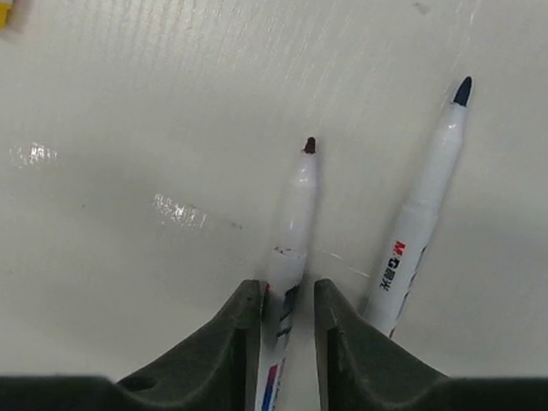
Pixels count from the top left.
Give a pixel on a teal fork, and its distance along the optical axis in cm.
I can't find the teal fork in this picture.
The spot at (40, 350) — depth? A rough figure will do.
17 cm.
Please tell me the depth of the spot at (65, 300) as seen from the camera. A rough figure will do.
16 cm.
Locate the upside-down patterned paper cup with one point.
The camera can't see the upside-down patterned paper cup from here.
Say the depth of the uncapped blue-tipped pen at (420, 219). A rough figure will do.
13 cm.
